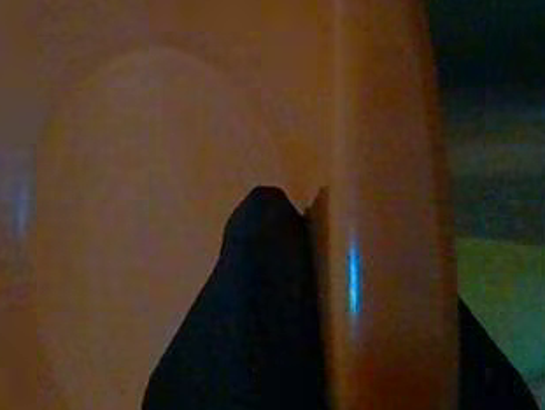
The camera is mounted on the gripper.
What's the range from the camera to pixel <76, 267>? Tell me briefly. Close to 16.9cm.
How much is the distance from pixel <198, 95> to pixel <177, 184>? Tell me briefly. Just about 1.9cm.
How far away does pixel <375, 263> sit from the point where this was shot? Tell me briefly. It's roughly 6.1cm from the lens.
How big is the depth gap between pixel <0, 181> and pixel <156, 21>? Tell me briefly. Close to 3.6cm.
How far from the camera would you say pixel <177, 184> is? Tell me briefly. About 14.4cm from the camera.
